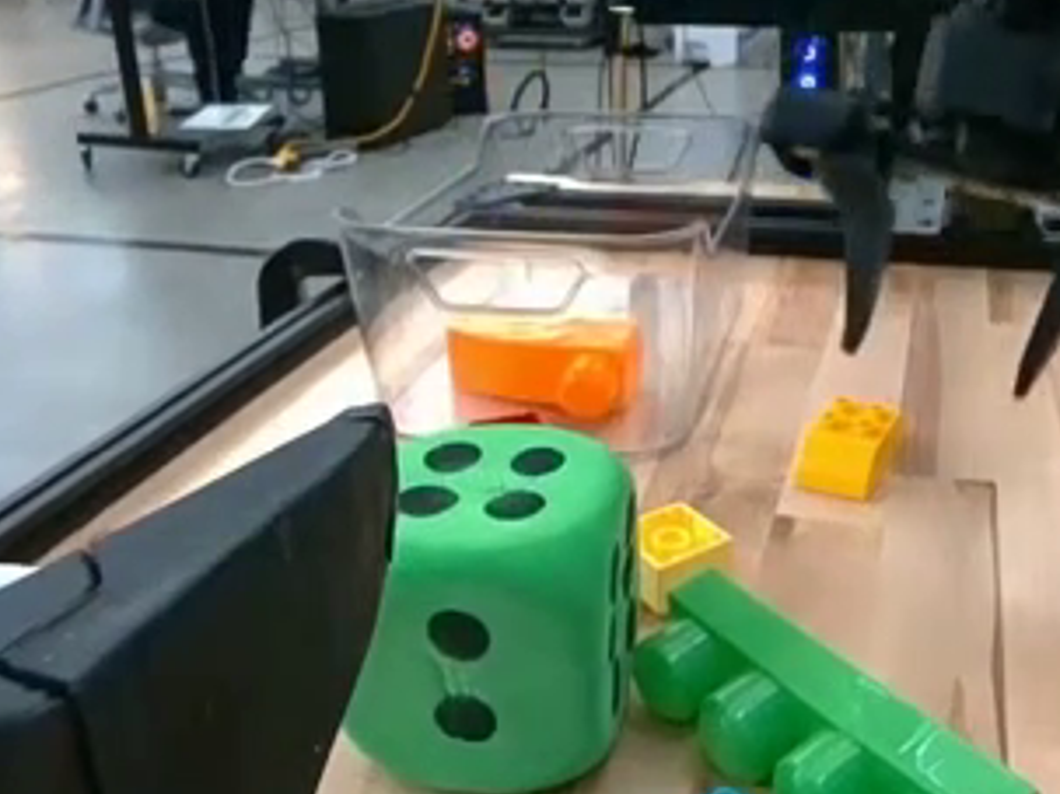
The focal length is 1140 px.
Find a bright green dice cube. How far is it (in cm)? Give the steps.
Position in the image: (481, 603)
Endpoints: (471, 791), (540, 426)
Apparent size = √((540 − 471)² + (791 − 426)²) = 371 px
Actual size ≈ 10.4 cm
Depth = focal length × actual size / apparent size = 1140 × 10.4 / 371 = 32.0 cm
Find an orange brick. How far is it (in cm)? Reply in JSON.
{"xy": [543, 362], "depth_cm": 51.4}
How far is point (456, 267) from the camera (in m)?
0.505
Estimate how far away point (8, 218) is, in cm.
367.2
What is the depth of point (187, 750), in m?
0.069
